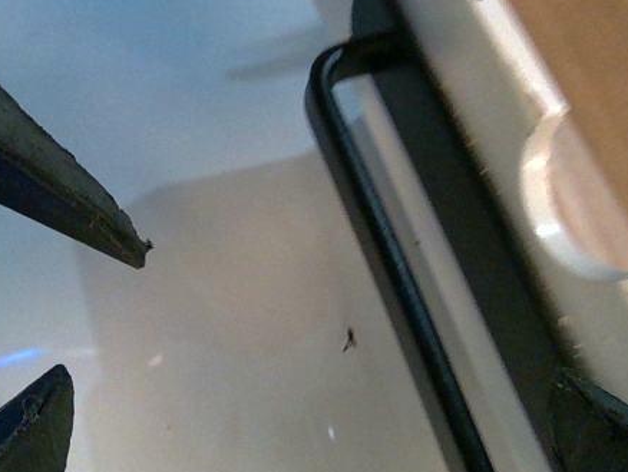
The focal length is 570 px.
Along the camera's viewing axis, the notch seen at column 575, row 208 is 21.6 centimeters out.
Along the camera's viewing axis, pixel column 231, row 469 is 27.8 centimeters out.
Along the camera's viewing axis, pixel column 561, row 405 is 10.1 centimeters out.
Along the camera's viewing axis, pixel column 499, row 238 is 15.2 centimeters out.
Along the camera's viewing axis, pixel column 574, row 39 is 24.9 centimeters out.
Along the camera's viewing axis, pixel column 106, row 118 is 34.2 centimeters out.
